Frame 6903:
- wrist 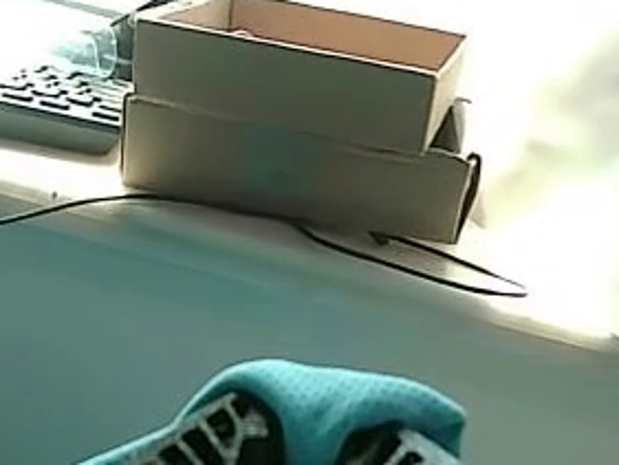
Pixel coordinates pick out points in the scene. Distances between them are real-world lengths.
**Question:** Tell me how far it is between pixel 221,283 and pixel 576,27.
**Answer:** The distance is about 311 mm.

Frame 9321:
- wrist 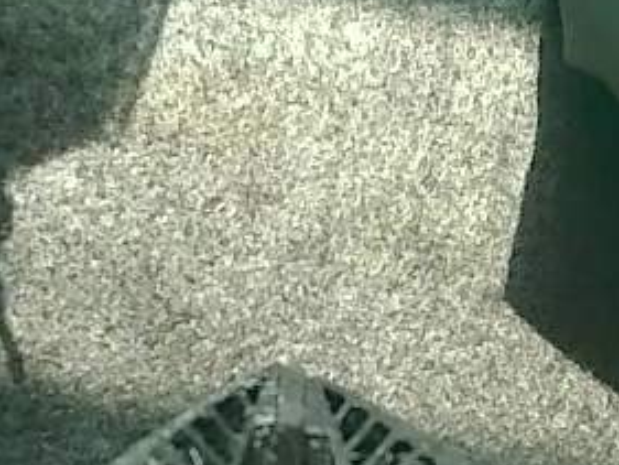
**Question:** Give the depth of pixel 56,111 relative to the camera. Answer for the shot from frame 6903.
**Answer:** It's 606 mm away.

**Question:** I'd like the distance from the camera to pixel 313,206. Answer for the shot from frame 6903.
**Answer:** It's about 577 mm away.

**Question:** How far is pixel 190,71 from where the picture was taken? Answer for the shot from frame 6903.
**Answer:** Looks like 548 mm.

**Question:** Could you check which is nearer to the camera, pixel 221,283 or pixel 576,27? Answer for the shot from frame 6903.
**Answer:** It's pixel 221,283.

